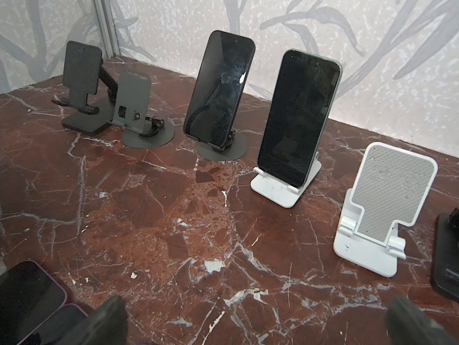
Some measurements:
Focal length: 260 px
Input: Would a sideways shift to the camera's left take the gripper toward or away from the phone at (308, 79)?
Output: away from
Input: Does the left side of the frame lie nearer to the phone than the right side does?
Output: no
